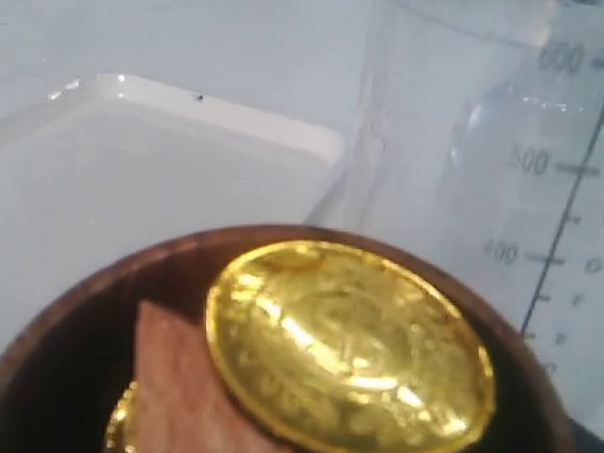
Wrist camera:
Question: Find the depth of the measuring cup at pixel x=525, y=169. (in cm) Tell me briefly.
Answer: In camera coordinates, the measuring cup at pixel x=525, y=169 has a depth of 12.6 cm.

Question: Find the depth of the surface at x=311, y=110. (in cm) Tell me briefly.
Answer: In camera coordinates, the surface at x=311, y=110 has a depth of 38.7 cm.

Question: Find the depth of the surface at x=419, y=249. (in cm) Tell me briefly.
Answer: In camera coordinates, the surface at x=419, y=249 has a depth of 15.0 cm.

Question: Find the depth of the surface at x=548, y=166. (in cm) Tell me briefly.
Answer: In camera coordinates, the surface at x=548, y=166 has a depth of 12.4 cm.

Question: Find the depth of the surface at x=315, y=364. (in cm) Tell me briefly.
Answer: In camera coordinates, the surface at x=315, y=364 has a depth of 7.8 cm.

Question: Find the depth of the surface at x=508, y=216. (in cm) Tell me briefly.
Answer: In camera coordinates, the surface at x=508, y=216 has a depth of 13.2 cm.

